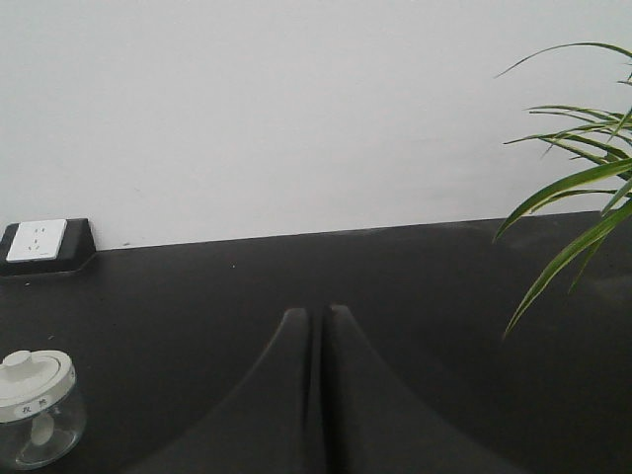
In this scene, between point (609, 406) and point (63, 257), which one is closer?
point (609, 406)

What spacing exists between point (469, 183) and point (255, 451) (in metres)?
0.94

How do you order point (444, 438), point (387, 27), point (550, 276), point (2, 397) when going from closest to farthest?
1. point (444, 438)
2. point (2, 397)
3. point (550, 276)
4. point (387, 27)

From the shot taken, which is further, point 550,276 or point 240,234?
point 240,234

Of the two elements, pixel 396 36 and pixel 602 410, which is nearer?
pixel 602 410

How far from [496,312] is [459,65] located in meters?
0.45

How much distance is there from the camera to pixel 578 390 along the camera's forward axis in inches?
19.71

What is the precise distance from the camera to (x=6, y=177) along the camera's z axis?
883 millimetres

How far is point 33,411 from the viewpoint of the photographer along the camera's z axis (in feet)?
1.39

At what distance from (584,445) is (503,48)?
0.66m

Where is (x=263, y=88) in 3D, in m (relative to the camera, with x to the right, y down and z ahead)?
(-0.093, -0.229, 0.850)

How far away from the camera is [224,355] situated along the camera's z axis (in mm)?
590

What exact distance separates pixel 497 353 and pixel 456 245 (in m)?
0.31

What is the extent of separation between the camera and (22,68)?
0.81 metres

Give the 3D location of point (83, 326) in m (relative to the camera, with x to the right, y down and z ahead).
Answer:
(-0.320, 0.147, 0.675)

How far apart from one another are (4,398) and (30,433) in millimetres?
38

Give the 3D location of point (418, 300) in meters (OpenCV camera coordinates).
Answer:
(0.142, 0.114, 0.686)

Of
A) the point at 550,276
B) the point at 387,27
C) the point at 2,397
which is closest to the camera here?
the point at 2,397

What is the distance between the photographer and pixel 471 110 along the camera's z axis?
891mm

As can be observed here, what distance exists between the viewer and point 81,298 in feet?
2.46

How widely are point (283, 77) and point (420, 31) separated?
0.797 feet

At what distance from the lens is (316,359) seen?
0.11 m

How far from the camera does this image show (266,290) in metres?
0.74
